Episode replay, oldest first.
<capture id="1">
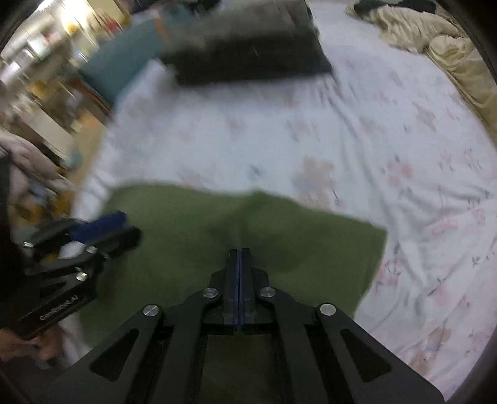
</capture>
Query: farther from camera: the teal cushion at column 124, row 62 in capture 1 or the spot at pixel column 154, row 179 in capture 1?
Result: It's the teal cushion at column 124, row 62 in capture 1.
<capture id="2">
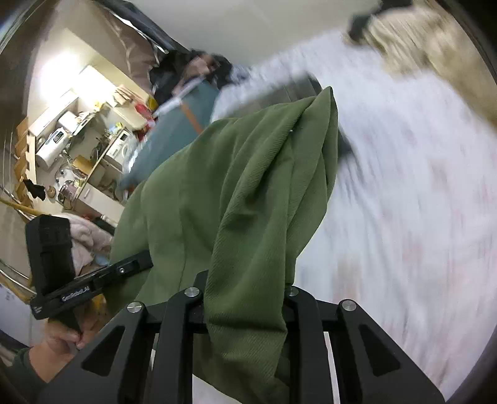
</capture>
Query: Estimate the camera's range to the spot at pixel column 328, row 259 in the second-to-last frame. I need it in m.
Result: Depth: 0.122 metres.
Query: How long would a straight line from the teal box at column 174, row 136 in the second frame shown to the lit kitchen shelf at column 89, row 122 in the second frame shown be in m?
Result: Best guess: 2.851 metres.
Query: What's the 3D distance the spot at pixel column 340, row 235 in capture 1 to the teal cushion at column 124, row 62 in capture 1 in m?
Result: About 0.639 metres, straight-line.
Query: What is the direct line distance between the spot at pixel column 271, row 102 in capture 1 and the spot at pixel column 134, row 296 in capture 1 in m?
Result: Roughly 0.314 metres in a straight line.
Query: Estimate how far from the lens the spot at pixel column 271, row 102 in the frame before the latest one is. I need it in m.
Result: That's 0.273 metres.
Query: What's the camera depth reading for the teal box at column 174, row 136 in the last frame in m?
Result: 0.656 metres or so.
